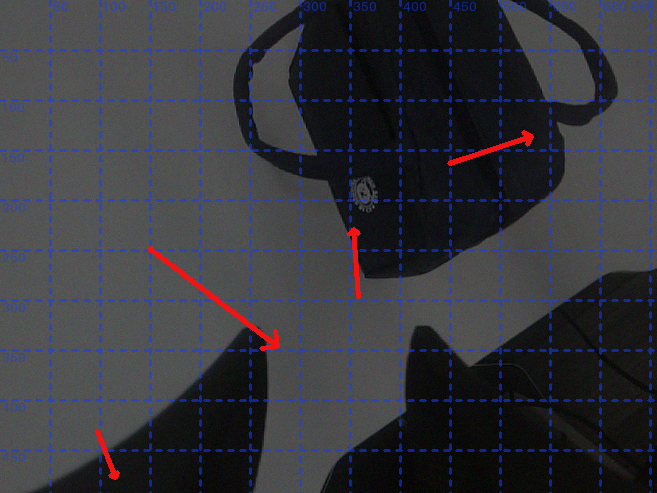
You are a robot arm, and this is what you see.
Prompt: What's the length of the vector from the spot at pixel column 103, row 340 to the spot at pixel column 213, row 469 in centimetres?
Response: 43.3

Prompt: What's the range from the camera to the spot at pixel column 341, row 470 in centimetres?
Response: 45.1

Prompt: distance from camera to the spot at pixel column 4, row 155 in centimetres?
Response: 47.6

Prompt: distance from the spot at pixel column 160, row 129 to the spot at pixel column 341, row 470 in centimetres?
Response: 35.9

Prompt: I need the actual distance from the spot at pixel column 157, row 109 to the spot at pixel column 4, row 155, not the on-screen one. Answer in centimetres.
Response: 14.5

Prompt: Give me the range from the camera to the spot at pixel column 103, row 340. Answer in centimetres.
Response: 45.5

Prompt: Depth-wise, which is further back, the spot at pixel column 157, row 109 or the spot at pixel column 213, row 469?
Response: spot at pixel column 157, row 109

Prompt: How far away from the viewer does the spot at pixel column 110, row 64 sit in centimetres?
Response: 50.1

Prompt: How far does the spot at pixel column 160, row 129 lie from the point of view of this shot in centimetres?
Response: 49.4

